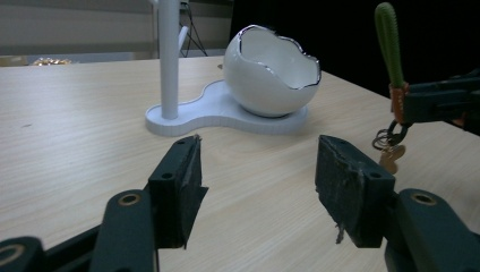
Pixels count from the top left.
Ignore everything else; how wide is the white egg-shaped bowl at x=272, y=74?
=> 12.5 centimeters
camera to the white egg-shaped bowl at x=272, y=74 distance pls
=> 28.2 centimeters
